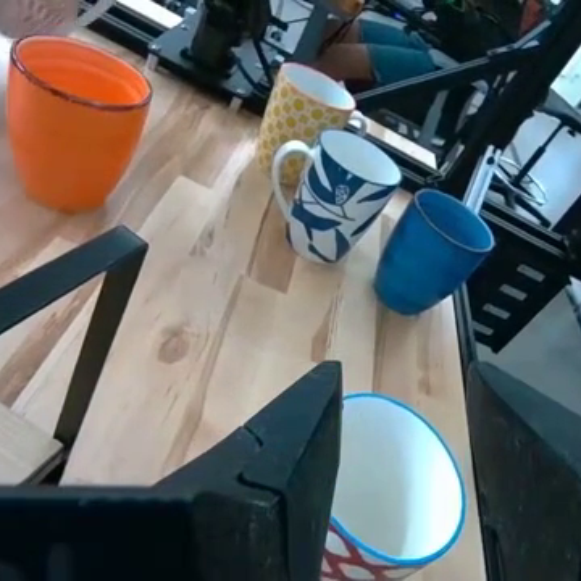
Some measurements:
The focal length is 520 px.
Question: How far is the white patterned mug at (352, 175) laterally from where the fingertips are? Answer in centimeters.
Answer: 2.2 cm left

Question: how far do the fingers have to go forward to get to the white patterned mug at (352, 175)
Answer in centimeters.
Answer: 35.7 cm

